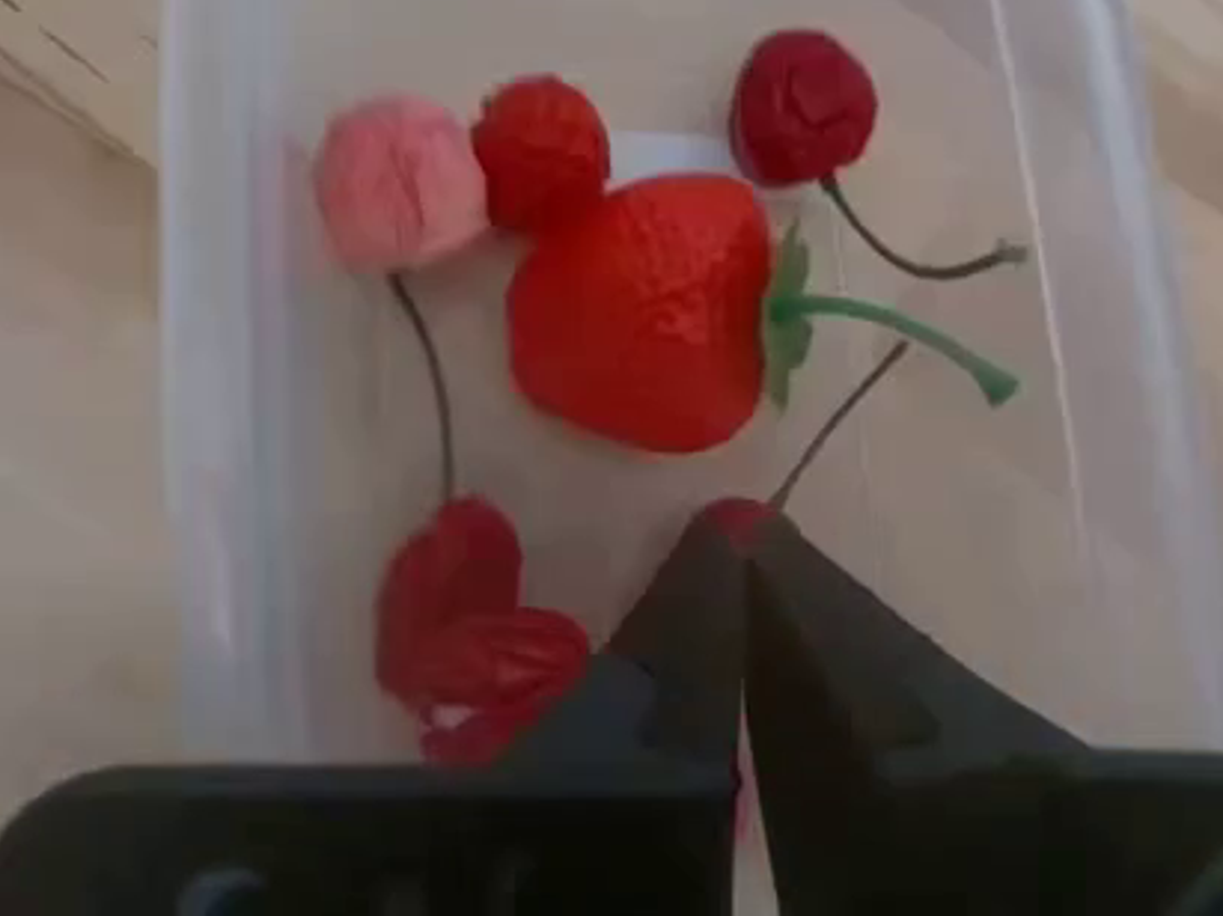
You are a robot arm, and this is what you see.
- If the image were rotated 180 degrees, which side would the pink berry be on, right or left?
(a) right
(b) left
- a
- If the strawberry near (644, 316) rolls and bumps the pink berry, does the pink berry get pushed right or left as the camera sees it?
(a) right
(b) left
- b
